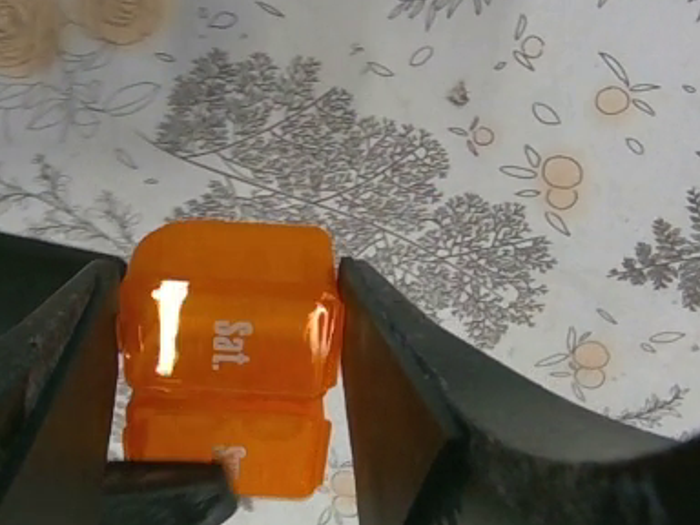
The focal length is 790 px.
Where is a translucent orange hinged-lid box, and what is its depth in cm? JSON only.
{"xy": [228, 292], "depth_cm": 13.9}
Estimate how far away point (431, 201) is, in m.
0.240
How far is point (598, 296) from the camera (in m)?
0.236
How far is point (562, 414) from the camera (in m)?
0.077
